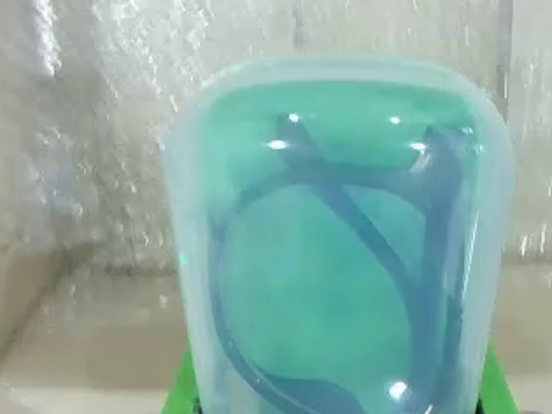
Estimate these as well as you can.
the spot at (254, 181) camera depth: 106 mm
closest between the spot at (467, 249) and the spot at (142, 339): the spot at (467, 249)
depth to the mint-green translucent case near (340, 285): 109 mm
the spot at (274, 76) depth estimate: 104 mm
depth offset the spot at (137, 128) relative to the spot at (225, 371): 167 mm
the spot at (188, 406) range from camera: 122 mm
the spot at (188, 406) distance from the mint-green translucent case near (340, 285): 41 mm
